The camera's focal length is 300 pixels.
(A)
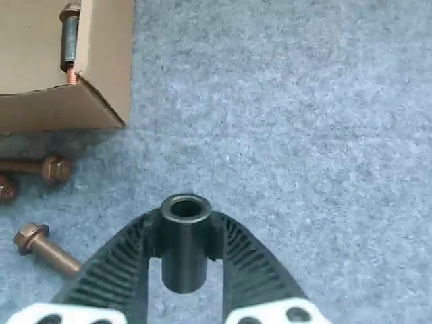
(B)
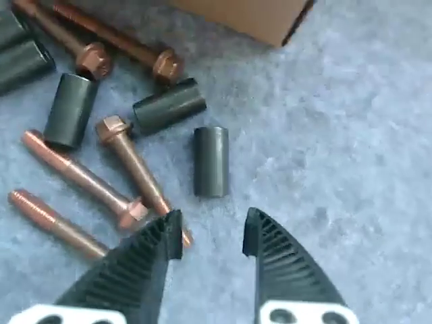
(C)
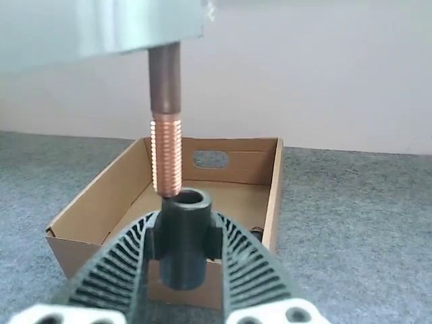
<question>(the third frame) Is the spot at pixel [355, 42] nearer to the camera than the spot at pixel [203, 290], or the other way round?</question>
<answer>the spot at pixel [203, 290]</answer>
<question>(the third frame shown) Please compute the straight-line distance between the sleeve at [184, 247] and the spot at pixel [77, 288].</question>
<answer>roughly 4.1 centimeters</answer>
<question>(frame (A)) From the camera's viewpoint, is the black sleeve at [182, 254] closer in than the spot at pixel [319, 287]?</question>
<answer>yes</answer>
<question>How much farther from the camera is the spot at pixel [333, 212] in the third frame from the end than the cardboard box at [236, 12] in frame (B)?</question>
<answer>3.2 centimeters</answer>
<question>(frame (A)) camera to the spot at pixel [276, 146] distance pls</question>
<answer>roughly 19.7 centimeters</answer>
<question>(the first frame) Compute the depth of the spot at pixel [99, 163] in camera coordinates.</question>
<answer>roughly 20.3 centimeters</answer>
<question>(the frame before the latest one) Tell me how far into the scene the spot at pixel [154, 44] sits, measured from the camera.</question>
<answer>roughly 16.5 centimeters</answer>
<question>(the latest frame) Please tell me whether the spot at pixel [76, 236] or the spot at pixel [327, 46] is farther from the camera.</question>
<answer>the spot at pixel [327, 46]</answer>
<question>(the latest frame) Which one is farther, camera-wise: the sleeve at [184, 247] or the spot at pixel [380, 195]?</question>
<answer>the spot at pixel [380, 195]</answer>
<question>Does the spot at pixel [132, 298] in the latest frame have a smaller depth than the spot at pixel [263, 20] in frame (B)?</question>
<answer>yes</answer>
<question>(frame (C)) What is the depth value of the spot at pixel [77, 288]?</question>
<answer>roughly 8.2 centimeters</answer>
